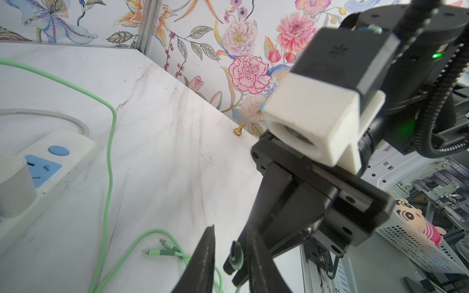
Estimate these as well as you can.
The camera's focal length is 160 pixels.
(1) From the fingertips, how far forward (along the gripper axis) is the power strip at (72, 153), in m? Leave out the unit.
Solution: 0.124
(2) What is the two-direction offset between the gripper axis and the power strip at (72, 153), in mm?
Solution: 209 left and 21 down
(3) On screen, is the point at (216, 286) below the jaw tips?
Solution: yes
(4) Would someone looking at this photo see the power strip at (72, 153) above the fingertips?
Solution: yes
